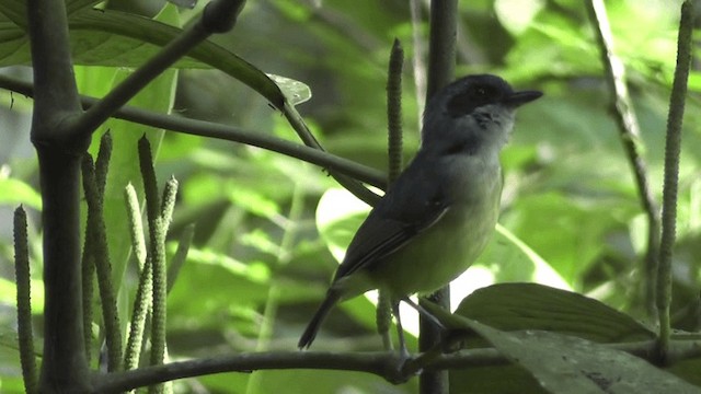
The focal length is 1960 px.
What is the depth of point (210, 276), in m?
1.010
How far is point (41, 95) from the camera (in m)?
0.515
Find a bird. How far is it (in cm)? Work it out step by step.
Position in the image: (434, 201)
Edges: (305, 348), (508, 85)
Span in the image = sqrt((508 - 305)**2 + (348 - 85)**2) = 332 px
Physical span ~ 13.4 cm
Distance = focal length * physical span / span in the image = 1960 * 13.4 / 332 = 79.1 cm
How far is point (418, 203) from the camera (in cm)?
79.4
